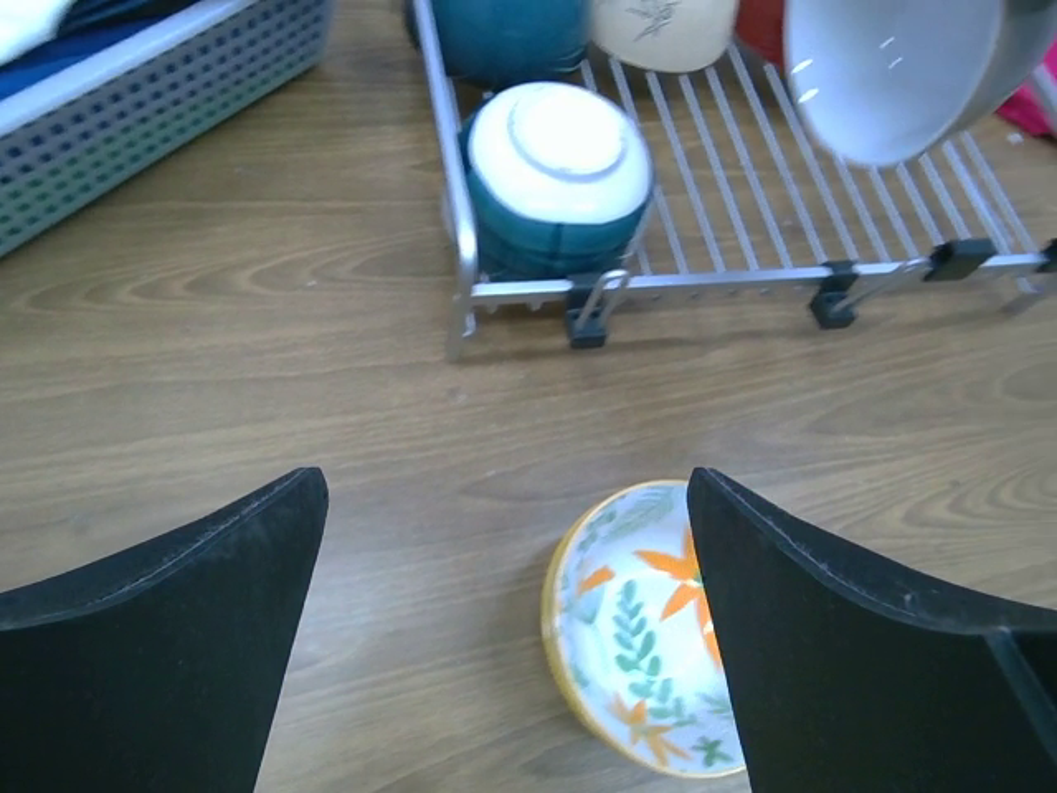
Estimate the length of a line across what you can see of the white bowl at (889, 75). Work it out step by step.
True size ≈ 9.8 cm
Opposite edges: (790, 83), (1021, 83)
Size in pixels = 1021 − 790 = 231 px
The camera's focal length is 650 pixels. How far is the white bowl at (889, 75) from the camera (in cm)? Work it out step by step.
Distance = focal length × true size / size in pixels = 650 × 9.8 / 231 = 27.6 cm
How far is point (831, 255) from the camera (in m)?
0.461
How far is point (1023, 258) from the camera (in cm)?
39.4
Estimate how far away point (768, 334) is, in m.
0.423
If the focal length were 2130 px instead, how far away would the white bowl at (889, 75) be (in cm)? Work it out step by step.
Distance = focal length × true size / size in pixels = 2130 × 9.8 / 231 = 90.4 cm
